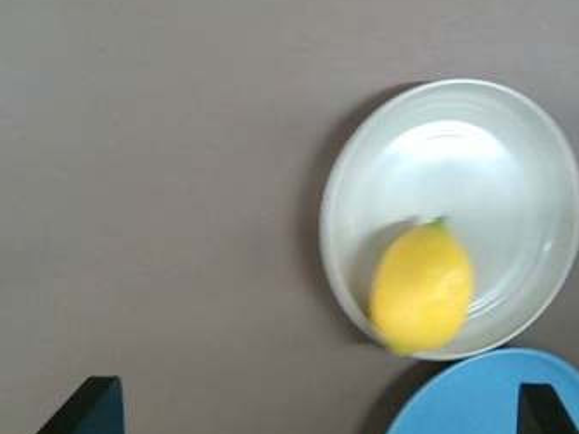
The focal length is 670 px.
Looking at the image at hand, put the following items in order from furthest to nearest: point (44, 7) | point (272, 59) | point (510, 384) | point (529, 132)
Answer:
point (510, 384) > point (529, 132) > point (272, 59) > point (44, 7)

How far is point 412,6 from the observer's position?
0.450 meters

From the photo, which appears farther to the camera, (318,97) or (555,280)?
(555,280)

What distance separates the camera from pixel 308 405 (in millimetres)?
482

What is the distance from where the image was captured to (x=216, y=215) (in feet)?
1.465

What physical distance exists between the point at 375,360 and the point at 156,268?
16.9cm

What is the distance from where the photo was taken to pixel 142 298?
0.445m

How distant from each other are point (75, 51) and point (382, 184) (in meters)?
0.213

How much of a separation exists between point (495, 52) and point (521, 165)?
0.085 m

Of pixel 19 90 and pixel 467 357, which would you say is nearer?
pixel 19 90

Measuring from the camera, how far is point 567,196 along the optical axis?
48.0cm

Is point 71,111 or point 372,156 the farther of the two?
point 372,156

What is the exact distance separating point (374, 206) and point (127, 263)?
16.5 centimetres

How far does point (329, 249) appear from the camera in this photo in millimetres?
447

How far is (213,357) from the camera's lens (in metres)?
0.462

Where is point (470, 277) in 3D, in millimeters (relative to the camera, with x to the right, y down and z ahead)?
(122, 40, 443)

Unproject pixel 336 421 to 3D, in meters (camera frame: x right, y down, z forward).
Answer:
(0.035, 0.144, 0.489)

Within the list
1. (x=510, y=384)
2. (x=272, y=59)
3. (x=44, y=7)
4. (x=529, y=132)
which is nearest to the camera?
(x=44, y=7)

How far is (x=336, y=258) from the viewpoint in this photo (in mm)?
452

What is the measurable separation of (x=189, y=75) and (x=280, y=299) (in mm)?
161

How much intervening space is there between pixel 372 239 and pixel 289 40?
0.479 feet

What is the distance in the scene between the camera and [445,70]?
463 millimetres

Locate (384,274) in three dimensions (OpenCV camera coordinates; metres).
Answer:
(0.063, 0.037, 0.441)
